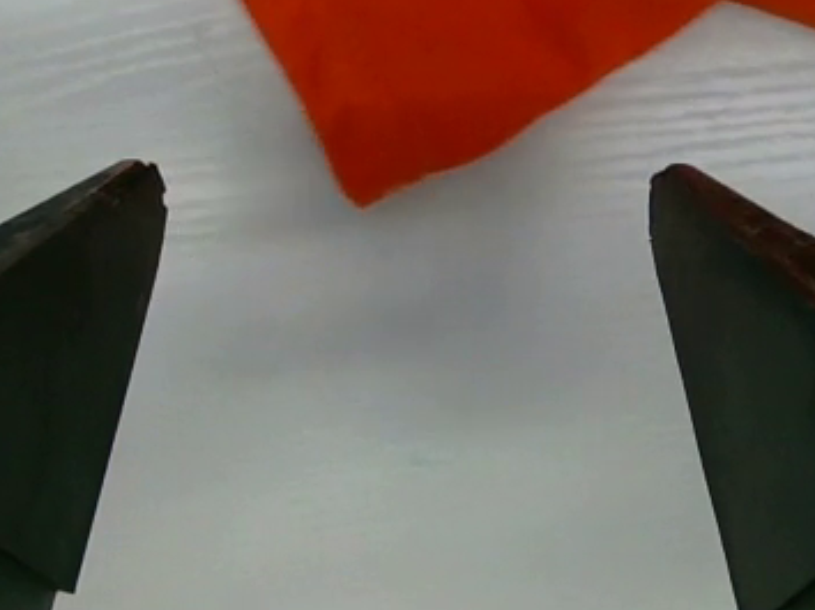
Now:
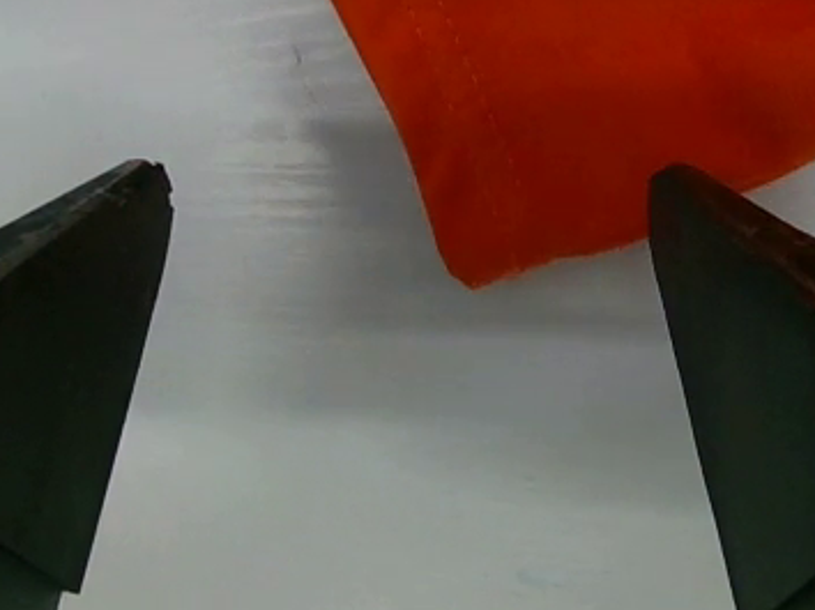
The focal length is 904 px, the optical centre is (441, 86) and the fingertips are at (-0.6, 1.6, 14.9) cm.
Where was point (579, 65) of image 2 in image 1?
[436, 21]
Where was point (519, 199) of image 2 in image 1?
[394, 130]
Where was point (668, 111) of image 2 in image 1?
[505, 50]
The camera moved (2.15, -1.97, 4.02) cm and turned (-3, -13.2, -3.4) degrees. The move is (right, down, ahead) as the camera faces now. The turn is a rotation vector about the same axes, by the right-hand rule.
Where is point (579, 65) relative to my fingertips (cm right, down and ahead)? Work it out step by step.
Match in image 1: (436, 21)
Lens distortion: small
Corrected for the turn = (436, 21) rotated by (3, 13.2, 3.4) degrees = (654, -23)
Parallax in y = -23 - 65 = -88 px
Pixels from centre = -23 - 86 = -109 px
Depth = (focal length · move down - pixels from centre · move ahead) / parallax = (904 · (-1.97) - (-109) · 4.02) / (-88) = (-1780.88 - (-438.18)) / (-88) = -1342.7 / (-88) = 15.3 cm
Right of the camera = (x - centre x) · depth / focal length = (579 - 441) · 15.3 / 904 = 2.3 cm
Down from the camera = (y - centre y) · depth / focal length = (65 - 86) · 15.3 / 904 = -0.4 cm
Offset = (right, down, depth) - fingertips = (2.3, -0.4, 15.3) - (-0.6, 1.6, 14.9) = (2.9, -2.0, 0.4) cm
Would the fingertips close on that exact spot? no
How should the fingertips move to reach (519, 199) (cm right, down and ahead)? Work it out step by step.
Match in image 1: (394, 130)
Lens distortion: small
Corrected for the turn = (394, 130) rotated by (3, 13.2, 3.4) degrees = (603, 86)
Parallax in y = 86 - 199 = -113 px
Pixels from centre = 86 - 86 = 0 px
Depth = (focal length · move down - pixels from centre · move ahead) / parallax = (904 · (-1.97) - 0 · 4.02) / (-113) = (-1780.88 - 0) / (-113) = -1780.88 / (-113) = 15.8 cm
Right of the camera = (x - centre x) · depth / focal length = (519 - 441) · 15.8 / 904 = 1.4 cm
Down from the camera = (y - centre y) · depth / focal length = (199 - 86) · 15.8 / 904 = 2.0 cm
Offset = (right, down, depth) - fingertips = (1.4, 2.0, 15.8) - (-0.6, 1.6, 14.9) = (2.0, 0.4, 0.9) cm
Would the fingertips close on that exact spot? yes
